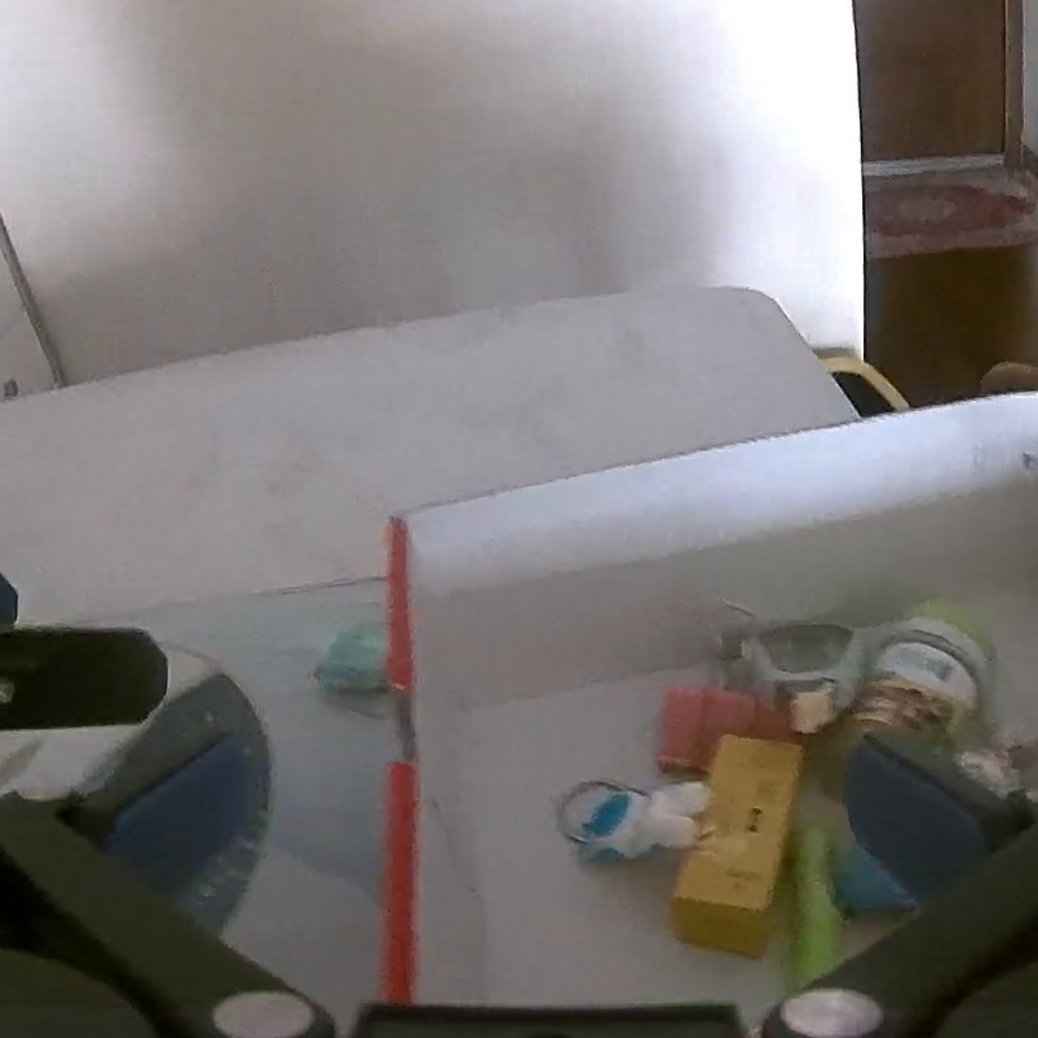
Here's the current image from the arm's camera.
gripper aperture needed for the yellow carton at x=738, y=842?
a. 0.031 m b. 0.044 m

a

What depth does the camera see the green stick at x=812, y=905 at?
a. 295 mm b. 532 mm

a

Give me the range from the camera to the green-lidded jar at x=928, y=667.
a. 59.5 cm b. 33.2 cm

b

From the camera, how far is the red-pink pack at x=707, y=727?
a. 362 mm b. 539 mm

a

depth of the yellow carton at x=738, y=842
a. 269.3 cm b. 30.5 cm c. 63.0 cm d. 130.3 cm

b

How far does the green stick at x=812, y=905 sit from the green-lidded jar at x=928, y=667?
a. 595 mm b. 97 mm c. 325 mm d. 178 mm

b

